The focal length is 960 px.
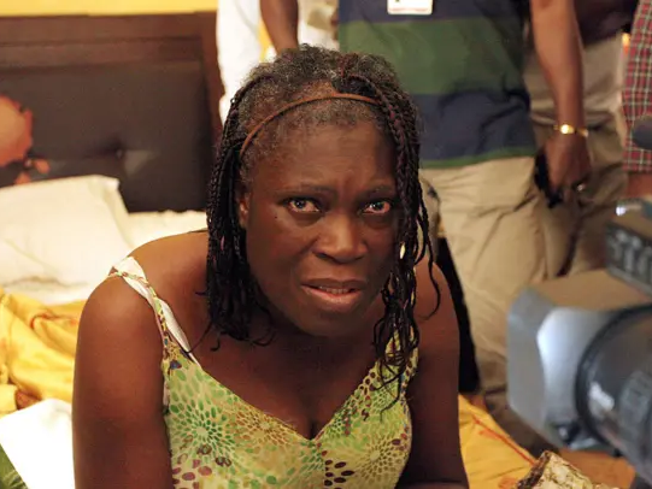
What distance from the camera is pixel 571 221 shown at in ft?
7.33

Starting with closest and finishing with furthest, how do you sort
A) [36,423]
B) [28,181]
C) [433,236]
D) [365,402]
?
[365,402]
[36,423]
[433,236]
[28,181]

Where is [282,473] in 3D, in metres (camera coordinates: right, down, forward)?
(-0.05, 0.28, 1.19)

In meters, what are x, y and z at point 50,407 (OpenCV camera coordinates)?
(-0.47, 0.28, 1.66)

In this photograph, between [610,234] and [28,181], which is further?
[28,181]

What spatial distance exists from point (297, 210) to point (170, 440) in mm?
344

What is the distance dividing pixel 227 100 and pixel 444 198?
0.71 meters

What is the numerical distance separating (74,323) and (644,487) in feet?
5.53

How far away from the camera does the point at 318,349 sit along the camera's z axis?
1253 mm

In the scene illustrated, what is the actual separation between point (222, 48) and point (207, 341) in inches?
58.6

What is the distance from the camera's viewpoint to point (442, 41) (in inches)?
76.5

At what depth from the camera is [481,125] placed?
78.9 inches

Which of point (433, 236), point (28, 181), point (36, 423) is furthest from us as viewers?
point (28, 181)

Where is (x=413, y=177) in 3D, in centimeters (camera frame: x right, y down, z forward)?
(10, -8, 111)

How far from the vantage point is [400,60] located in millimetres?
1953

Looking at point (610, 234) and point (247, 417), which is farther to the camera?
point (247, 417)

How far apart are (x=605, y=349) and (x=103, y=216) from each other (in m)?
2.16

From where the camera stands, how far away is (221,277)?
116 cm

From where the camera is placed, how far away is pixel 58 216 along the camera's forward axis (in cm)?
251

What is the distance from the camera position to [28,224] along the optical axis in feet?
8.11

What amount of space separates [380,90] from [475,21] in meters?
0.93

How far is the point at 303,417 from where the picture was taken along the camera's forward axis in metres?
1.22

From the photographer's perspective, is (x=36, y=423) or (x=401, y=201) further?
(x=36, y=423)
